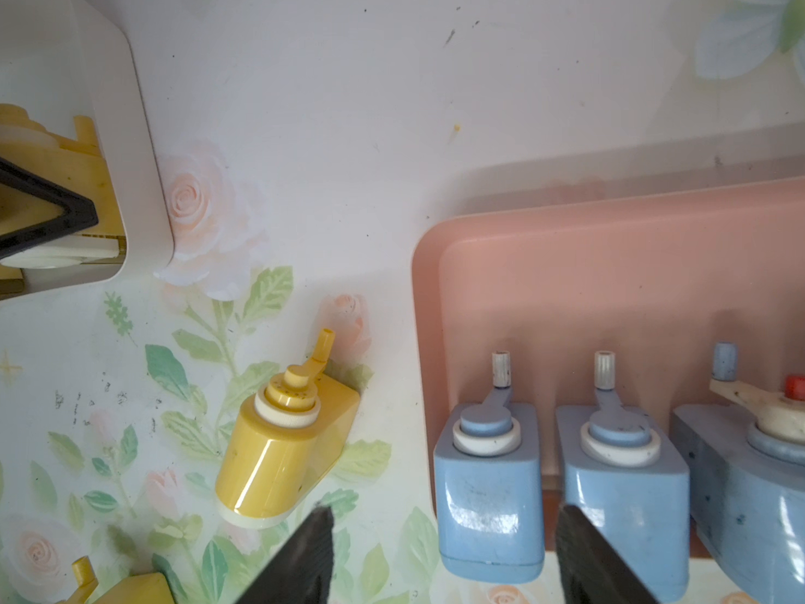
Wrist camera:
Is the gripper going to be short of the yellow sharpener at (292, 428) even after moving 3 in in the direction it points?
Yes.
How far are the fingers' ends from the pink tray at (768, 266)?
I estimate 22.9 cm.
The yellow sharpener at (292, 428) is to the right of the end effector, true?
No.
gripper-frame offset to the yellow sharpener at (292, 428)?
It's 8.5 cm left, 5.6 cm down and 9.1 cm forward in the gripper's frame.
